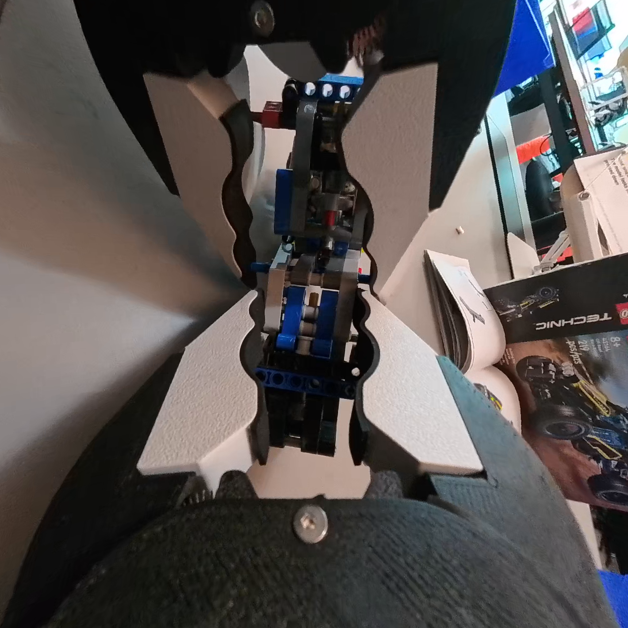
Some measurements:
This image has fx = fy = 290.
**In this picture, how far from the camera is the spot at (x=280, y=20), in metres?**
0.065 metres, roughly.

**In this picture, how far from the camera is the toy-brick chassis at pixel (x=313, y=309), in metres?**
0.142 metres, roughly.

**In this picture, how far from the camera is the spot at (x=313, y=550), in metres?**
0.046 metres, roughly.

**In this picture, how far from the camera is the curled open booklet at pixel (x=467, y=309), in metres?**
0.295 metres, roughly.

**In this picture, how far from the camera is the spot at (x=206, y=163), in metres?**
0.102 metres, roughly.

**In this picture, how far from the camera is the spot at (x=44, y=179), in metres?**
0.121 metres, roughly.

